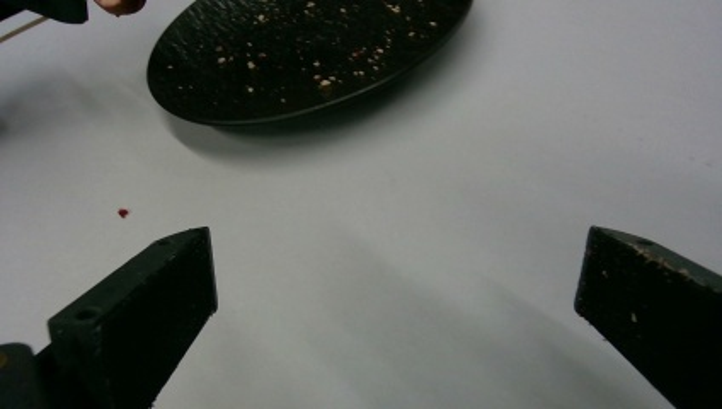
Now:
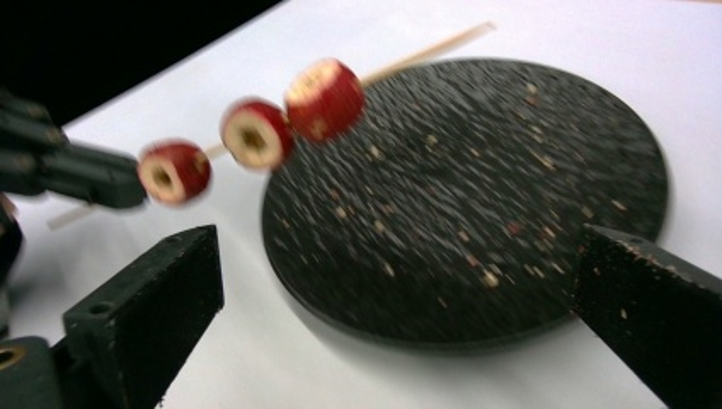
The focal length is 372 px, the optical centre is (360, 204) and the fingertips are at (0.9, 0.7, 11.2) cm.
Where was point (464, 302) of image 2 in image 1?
[300, 97]
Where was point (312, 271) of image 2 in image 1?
[185, 94]
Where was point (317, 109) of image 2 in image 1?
out of view
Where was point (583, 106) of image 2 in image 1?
out of view
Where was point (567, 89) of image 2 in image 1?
out of view
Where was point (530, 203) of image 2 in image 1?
[376, 30]
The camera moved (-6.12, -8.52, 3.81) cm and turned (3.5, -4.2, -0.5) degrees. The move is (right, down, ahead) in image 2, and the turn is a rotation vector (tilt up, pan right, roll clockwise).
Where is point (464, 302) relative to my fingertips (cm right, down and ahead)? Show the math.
Match in image 1: (300, 97)
Lens distortion: small
Without the rotation = (300, 97) rotated by (-3.5, 4.2, 0.5) degrees = (329, 122)
Disparity in y = 122 - 302 = -180 px
Pixels from centre = 122 - 204 = -82 px
Depth = (focal length * move down - pixels from centre * move ahead) / disparity = (372 * (-8.52) - (-82) * 3.81) / (-180) = (-3169.44 - (-312.42)) / (-180) = -2857.02 / (-180) = 15.9 cm
Right of the camera = (x - centre x) * depth / focal length = (464 - 360) * 15.9 / 372 = 4.4 cm
Down from the camera = (y - centre y) * depth / focal length = (302 - 204) * 15.9 / 372 = 4.2 cm
Offset = (right, down, depth) - fingertips = (4.4, 4.2, 15.9) - (0.9, 0.7, 11.2) = (3.5, 3.5, 4.7) cm
Between the fingers? no
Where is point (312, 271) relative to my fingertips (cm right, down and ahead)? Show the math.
Match in image 1: (185, 94)
Lens distortion: small
Without the rotation = (185, 94) rotated by (-3.5, 4.2, 0.5) degrees = (220, 120)
Disparity in y = 120 - 271 = -151 px
Pixels from centre = 120 - 204 = -84 px
Depth = (focal length * move down - pixels from centre * move ahead) / disparity = (372 * (-8.52) - (-84) * 3.81) / (-151) = (-3169.44 - (-320.04)) / (-151) = -2849.4 / (-151) = 18.9 cm
Right of the camera = (x - centre x) * depth / focal length = (312 - 360) * 18.9 / 372 = -2.4 cm
Down from the camera = (y - centre y) * depth / focal length = (271 - 204) * 18.9 / 372 = 3.4 cm
Offset = (right, down, depth) - fingertips = (-2.4, 3.4, 18.9) - (0.9, 0.7, 11.2) = (-3.3, 2.7, 7.7) cm
Between the fingers? no
